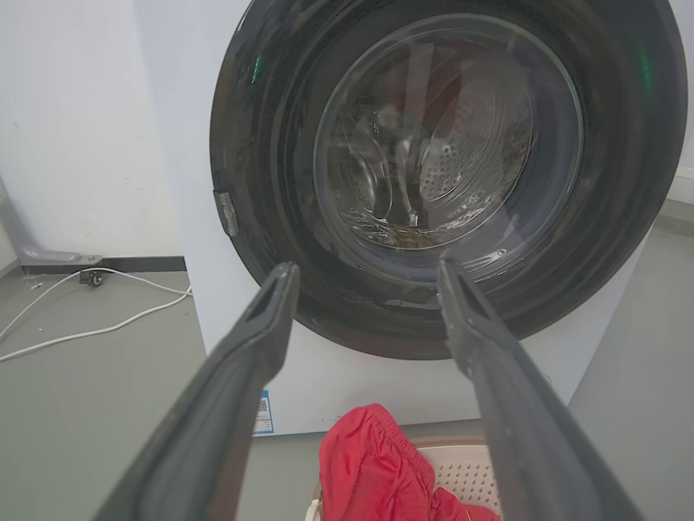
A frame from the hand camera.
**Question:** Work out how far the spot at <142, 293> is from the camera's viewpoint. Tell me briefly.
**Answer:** In this image, the depth of the spot at <142, 293> is roughly 1101 mm.

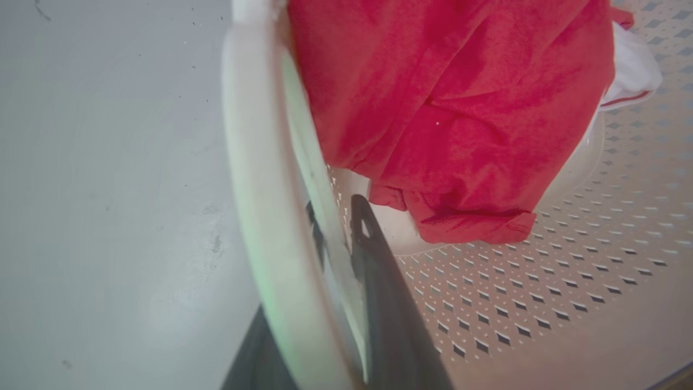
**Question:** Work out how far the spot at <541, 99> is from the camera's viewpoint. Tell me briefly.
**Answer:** In this image, the depth of the spot at <541, 99> is roughly 183 mm.

